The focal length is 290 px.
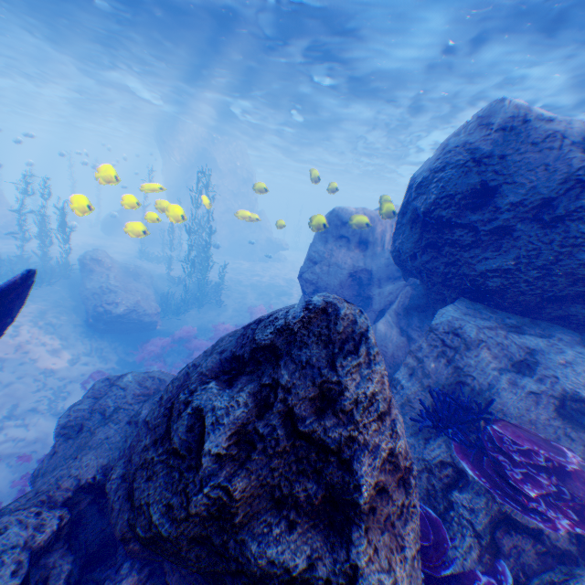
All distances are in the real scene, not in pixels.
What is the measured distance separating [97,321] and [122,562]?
43.8 ft

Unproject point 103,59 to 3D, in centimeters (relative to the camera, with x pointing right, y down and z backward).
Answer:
(-1127, -1389, -1747)

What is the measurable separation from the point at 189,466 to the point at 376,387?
154 centimetres

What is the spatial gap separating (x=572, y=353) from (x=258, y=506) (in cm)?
523

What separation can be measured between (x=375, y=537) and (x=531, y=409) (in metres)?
3.40

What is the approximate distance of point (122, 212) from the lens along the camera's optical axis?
1209 inches

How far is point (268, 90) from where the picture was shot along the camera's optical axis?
1758cm

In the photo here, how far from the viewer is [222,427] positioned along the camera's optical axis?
86.4 inches

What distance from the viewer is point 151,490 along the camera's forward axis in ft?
7.45

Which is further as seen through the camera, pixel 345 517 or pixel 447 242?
pixel 447 242

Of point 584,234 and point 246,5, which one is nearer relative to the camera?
point 584,234

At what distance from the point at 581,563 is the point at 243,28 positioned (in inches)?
671

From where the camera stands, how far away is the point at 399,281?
364 inches

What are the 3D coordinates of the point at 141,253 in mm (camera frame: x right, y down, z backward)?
(-13261, -3405, -25641)

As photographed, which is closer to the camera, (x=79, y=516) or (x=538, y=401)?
(x=79, y=516)

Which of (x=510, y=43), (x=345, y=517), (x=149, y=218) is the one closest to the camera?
(x=345, y=517)

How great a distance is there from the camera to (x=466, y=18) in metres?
9.30

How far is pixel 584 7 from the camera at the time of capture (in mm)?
8148

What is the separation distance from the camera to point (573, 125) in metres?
4.61

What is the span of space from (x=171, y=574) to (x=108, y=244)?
31360 millimetres

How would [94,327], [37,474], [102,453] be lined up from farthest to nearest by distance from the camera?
[94,327] → [37,474] → [102,453]

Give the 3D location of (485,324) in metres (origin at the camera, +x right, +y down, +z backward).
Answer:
(3.38, 0.57, -5.11)

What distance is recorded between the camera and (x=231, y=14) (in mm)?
11148
